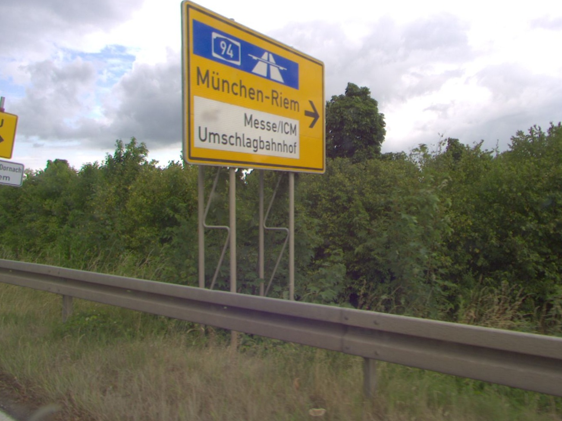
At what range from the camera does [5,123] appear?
20.6 feet

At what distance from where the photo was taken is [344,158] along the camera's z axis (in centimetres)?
1991

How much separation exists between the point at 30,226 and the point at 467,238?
2438 cm

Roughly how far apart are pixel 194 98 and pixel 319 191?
1141 cm

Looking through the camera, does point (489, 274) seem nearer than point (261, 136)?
No

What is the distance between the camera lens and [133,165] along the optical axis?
22907 millimetres

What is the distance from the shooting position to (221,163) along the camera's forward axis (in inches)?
172

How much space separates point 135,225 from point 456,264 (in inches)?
541

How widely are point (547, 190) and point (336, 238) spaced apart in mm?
6600

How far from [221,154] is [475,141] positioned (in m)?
13.6

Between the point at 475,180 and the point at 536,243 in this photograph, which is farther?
the point at 475,180

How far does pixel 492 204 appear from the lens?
1252 cm

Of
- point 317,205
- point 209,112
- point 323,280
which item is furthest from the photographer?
point 317,205

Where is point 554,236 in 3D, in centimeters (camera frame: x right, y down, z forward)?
(733, 67, 1084)

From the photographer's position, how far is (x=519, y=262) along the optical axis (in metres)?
11.2

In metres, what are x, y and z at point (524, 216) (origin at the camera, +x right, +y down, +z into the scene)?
(7.17, 0.17, 11.98)

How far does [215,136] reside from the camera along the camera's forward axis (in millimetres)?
4355

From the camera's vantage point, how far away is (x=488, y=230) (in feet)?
36.7

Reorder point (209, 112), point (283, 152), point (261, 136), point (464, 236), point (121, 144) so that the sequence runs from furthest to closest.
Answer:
1. point (121, 144)
2. point (464, 236)
3. point (283, 152)
4. point (261, 136)
5. point (209, 112)

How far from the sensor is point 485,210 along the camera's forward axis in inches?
477

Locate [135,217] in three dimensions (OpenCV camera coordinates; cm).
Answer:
(-622, 30, 1876)

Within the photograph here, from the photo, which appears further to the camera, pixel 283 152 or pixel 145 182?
pixel 145 182

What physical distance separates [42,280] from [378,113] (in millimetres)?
16423
